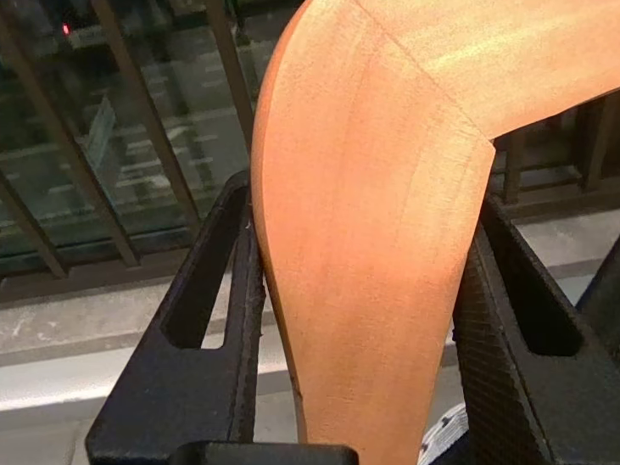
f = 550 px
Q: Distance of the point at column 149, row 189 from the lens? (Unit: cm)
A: 83.0 cm
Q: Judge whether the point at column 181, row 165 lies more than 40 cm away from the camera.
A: Yes
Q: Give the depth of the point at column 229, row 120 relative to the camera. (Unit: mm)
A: 758 mm
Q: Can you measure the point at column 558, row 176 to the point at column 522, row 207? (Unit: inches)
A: 3.1 in
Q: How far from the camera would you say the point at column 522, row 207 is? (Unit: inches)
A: 35.3 in
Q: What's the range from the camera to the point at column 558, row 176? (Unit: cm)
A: 89.8 cm
